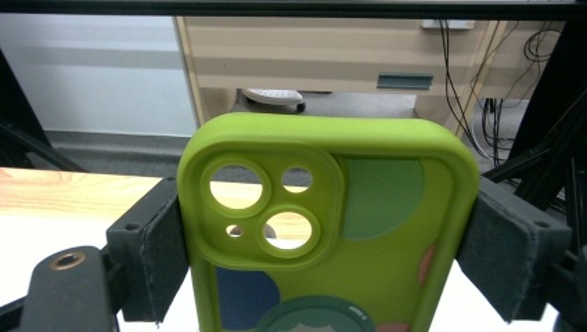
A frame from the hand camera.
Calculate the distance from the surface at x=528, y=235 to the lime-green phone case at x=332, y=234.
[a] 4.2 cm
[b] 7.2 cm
a
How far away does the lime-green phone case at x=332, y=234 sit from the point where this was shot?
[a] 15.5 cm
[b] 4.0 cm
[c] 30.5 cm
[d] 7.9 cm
d
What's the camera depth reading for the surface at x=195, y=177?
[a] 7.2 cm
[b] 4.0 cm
a
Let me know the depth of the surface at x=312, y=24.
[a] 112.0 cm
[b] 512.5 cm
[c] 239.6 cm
a
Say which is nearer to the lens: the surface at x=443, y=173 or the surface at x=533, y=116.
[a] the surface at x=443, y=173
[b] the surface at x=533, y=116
a
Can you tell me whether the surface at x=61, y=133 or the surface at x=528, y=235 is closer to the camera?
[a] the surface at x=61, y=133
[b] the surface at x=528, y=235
b
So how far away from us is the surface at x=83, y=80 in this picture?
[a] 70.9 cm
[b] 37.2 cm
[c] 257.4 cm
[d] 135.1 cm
d
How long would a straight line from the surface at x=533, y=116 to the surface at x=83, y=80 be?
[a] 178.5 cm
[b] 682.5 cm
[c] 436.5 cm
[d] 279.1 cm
a
